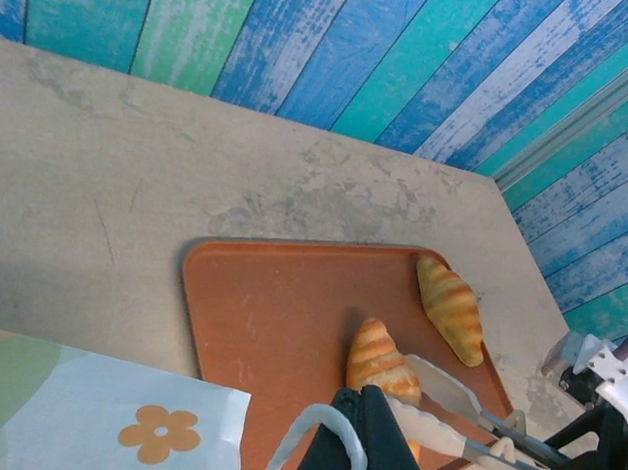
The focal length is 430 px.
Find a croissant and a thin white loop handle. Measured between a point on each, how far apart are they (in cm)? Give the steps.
Croissant: at (449, 303), depth ≈ 52.8 cm
Thin white loop handle: at (342, 429), depth ≈ 7.1 cm
Gap in the image plane ≈ 12.1 cm
Depth gap = 52.8 - 7.1 = 45.7 cm
Distance = √(gap in the image plane² + depth gap²) = √(12.1² + 45.7²) = 47.3 cm
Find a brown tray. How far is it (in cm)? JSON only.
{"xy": [278, 309], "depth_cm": 42.2}
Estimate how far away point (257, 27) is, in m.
0.49
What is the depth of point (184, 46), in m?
0.48
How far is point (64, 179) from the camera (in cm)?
36.2
